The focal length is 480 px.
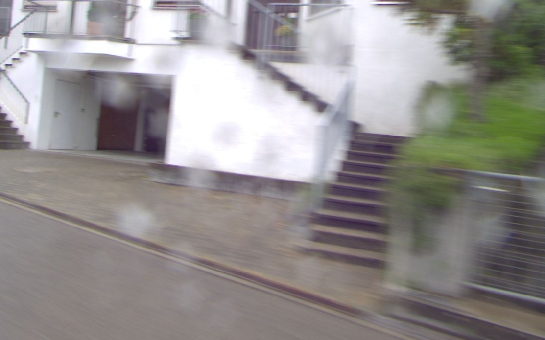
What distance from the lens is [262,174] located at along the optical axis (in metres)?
8.88

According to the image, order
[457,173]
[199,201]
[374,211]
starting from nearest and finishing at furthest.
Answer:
[457,173] → [374,211] → [199,201]

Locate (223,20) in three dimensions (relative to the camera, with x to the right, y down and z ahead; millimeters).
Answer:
(-1186, -3503, 11606)

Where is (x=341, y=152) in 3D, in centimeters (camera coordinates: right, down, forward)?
(120, -29, 838)

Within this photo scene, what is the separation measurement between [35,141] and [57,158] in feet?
6.32

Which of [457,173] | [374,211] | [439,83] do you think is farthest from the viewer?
[439,83]

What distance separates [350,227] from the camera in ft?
20.0

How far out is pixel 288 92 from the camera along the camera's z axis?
8647 mm

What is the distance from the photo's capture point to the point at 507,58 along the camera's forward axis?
24.2ft

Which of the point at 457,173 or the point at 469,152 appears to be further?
the point at 469,152

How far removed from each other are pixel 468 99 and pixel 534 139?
124 cm

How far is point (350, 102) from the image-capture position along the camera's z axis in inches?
316

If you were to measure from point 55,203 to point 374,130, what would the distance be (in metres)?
5.67

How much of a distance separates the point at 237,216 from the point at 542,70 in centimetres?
592

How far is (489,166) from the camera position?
4.34 meters

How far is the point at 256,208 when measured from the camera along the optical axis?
762 cm

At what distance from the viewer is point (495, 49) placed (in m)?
7.08

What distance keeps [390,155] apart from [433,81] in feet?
7.13

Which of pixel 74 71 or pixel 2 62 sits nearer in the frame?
pixel 74 71

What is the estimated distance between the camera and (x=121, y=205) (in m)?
7.13

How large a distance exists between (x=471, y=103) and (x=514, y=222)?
7.48ft

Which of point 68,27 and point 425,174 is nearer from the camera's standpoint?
point 425,174

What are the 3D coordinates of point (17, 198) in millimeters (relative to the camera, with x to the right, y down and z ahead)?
(-3629, 383, 7021)
